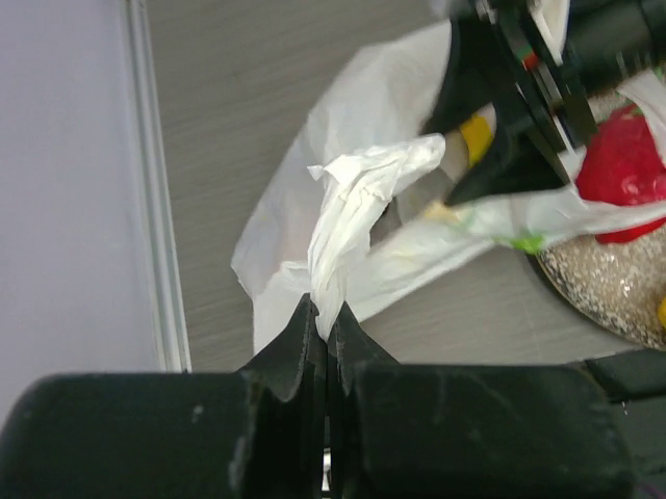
Now find how far the spot at pixel (13,341) is from the spot at pixel (22,258). Measure in m. Answer in JSON.
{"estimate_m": 0.078}

The spot at pixel (517,191) vs the spot at pixel (639,373): is the first one nearer the camera? Answer in JSON.
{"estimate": true}

How far is the spot at pixel (53,154) away from the spot at pixel (639,373)? Measure in m. Answer in JSON.
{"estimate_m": 0.632}

Need the camera-distance difference: the spot at pixel (90,245) minus the spot at pixel (13,341). Measure in m. Answer in JSON.
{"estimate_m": 0.112}

